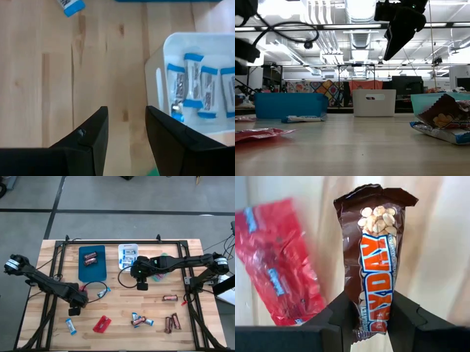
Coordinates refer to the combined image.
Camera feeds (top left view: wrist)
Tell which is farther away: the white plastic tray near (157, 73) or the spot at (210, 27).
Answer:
the spot at (210, 27)
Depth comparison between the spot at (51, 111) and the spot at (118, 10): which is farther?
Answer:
the spot at (118, 10)
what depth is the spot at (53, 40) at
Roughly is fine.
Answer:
about 10 inches
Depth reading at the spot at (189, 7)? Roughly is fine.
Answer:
about 12 inches
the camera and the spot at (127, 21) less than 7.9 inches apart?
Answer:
no
